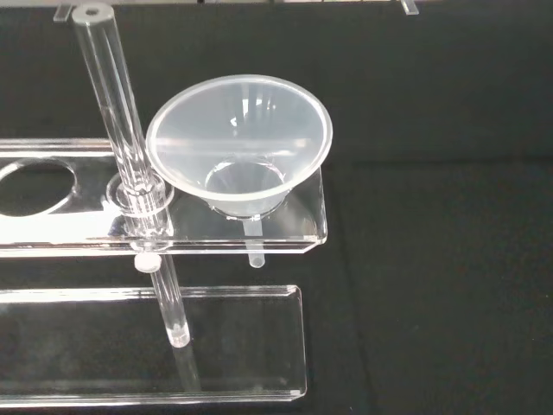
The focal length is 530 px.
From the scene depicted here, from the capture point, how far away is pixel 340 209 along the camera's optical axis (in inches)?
20.54

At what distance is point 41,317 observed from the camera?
0.44 m

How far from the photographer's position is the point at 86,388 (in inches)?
15.69

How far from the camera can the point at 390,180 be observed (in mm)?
550

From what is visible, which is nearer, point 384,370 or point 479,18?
point 384,370

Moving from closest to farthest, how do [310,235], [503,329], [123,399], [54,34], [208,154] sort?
[310,235] < [208,154] < [123,399] < [503,329] < [54,34]

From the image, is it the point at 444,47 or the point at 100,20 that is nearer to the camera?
the point at 100,20

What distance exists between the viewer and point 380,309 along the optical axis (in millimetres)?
449

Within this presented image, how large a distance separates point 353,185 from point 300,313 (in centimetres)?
16.2

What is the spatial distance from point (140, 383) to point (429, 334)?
23.2 centimetres

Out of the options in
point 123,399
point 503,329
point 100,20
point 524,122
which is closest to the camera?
point 100,20

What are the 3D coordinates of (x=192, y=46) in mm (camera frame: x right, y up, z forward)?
(-115, 216, 706)

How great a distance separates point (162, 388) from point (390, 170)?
314 millimetres

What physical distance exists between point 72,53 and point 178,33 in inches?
5.53

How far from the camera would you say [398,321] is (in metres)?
0.44

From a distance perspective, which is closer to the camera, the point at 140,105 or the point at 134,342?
the point at 134,342

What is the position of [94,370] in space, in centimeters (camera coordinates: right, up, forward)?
(-14.1, -12.4, 40.8)

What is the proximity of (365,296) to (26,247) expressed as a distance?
0.28 meters

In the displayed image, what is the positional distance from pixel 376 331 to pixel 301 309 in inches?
2.50

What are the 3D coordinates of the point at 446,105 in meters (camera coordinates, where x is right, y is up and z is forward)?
(0.199, 0.123, 0.633)

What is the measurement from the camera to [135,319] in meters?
0.44

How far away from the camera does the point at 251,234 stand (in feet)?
0.87

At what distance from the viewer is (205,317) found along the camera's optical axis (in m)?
0.44
